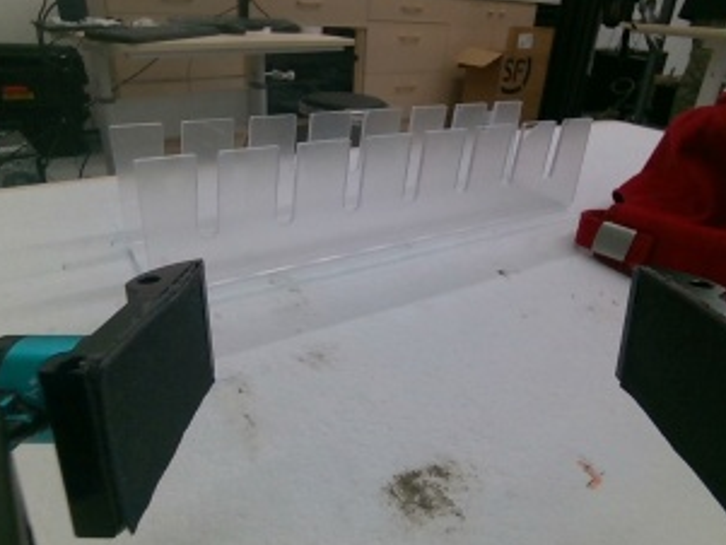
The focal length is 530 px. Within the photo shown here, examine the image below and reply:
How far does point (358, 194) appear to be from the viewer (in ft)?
0.932

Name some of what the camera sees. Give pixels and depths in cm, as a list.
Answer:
- rack (360, 177): 27.8 cm

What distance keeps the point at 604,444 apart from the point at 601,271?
0.513ft

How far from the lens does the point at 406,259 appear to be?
0.310 metres

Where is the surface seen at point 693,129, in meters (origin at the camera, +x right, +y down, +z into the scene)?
(0.189, -0.082, 0.296)

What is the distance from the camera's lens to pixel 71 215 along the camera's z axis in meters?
0.343

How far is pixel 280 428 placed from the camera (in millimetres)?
181

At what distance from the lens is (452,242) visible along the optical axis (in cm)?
33.7

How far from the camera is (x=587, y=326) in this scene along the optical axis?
0.255 metres

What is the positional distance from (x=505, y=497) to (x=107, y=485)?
0.128 meters

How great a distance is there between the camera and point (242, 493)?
0.512 feet

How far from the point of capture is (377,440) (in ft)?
0.586

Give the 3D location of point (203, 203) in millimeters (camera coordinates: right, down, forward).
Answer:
(-74, -32, 244)

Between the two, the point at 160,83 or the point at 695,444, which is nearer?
the point at 695,444

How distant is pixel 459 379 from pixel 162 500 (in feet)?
0.379

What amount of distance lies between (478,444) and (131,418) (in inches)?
5.37

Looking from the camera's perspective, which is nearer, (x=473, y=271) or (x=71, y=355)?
(x=71, y=355)

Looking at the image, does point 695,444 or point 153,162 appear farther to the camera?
point 153,162
